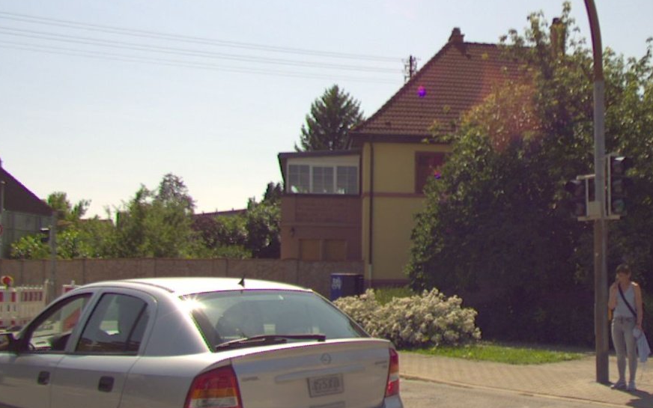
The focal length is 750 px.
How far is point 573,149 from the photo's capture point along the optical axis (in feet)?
58.7

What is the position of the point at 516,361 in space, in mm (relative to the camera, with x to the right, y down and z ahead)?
(3237, 2609, 12284)

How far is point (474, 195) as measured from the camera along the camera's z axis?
18.3 m

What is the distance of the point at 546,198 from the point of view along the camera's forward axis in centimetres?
1803

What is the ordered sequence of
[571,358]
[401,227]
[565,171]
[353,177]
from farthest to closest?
[353,177] → [401,227] → [565,171] → [571,358]

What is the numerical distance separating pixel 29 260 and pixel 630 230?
27.9 meters

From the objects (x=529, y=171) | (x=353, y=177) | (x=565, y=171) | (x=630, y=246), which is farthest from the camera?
(x=353, y=177)

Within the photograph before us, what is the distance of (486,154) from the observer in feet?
64.7

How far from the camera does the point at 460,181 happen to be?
65.6 feet

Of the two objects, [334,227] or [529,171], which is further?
[334,227]

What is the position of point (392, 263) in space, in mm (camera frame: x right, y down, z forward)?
(2428, 2104, 27102)

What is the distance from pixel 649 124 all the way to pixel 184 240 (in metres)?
30.3

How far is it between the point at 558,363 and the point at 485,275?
5.30 meters

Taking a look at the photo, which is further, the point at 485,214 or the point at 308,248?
the point at 308,248

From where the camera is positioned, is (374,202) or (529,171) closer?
(529,171)

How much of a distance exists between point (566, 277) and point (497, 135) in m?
4.10

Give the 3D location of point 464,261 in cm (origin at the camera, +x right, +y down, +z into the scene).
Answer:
(339, 136, 1796)

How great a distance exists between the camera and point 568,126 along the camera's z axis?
19.3 m

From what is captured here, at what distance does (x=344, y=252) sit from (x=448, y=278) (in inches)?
401

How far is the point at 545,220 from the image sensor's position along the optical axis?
17.7 meters

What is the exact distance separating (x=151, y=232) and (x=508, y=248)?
22873 mm

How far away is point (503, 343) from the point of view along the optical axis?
17336 millimetres

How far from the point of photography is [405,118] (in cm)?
2803
